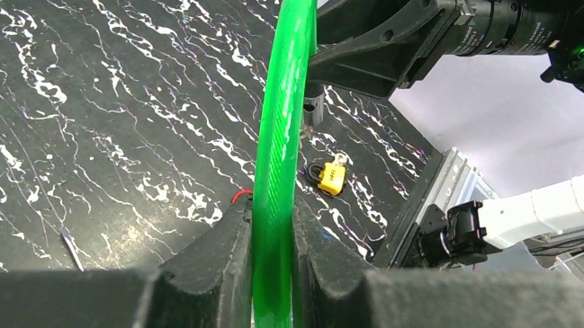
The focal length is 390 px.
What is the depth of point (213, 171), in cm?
58.8
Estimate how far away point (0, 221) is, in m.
0.434
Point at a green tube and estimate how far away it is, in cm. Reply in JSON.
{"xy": [293, 48], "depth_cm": 12.6}
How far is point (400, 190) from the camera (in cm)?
76.1
